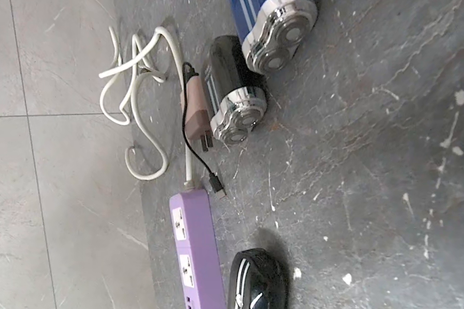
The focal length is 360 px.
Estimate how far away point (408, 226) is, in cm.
18.3
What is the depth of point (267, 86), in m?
0.276
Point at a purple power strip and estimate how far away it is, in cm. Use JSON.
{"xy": [189, 205], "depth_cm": 39.3}
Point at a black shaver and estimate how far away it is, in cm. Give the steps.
Location: (257, 305)
Edge pixels: (231, 297), (287, 300)
Apparent size = sqrt((287 - 231)^2 + (300 - 297)^2) = 56 px
True size: about 4.6 cm
Distance = focal length * true size / apparent size = 360 * 4.6 / 56 = 29.6 cm
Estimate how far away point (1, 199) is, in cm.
67.1
